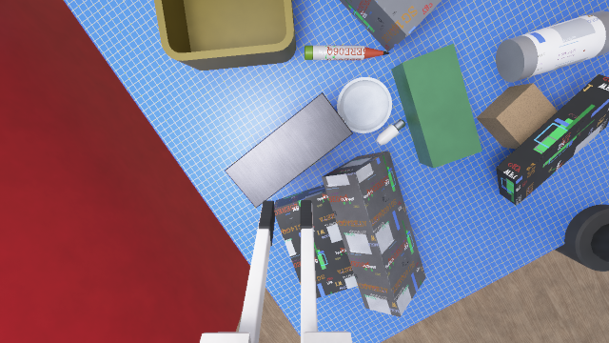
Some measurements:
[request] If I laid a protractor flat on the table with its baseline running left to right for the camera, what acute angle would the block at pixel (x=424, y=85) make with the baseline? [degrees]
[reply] about 70 deg
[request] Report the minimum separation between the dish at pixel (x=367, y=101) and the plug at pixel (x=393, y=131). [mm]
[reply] about 7 millimeters
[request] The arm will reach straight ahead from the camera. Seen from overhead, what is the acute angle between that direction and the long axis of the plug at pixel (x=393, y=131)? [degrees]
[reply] about 47 deg
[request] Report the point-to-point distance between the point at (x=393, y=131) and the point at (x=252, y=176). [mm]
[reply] about 203 millimeters
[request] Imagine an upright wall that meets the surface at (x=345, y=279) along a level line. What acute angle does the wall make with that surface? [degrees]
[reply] about 90 deg
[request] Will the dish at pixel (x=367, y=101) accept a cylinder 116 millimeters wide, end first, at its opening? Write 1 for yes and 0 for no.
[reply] 0
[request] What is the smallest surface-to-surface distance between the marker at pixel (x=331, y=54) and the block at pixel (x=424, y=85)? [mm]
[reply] about 18 millimeters
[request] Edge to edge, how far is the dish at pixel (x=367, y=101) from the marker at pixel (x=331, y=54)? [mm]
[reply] about 21 millimeters
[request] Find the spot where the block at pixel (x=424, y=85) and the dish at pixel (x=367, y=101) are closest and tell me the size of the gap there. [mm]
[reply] about 14 millimeters
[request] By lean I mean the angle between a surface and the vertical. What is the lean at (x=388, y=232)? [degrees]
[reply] about 43 deg
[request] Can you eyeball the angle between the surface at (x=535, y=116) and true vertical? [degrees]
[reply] about 90 deg
